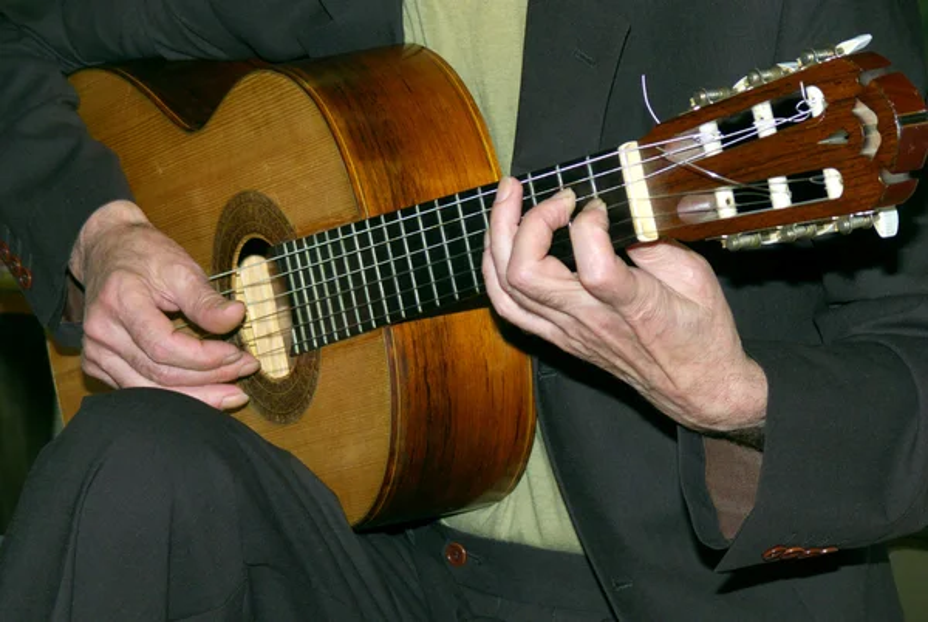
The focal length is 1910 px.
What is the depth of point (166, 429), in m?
0.977
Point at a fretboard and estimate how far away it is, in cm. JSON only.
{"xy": [418, 256], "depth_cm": 103.5}
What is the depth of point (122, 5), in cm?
132.0
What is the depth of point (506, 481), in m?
1.111
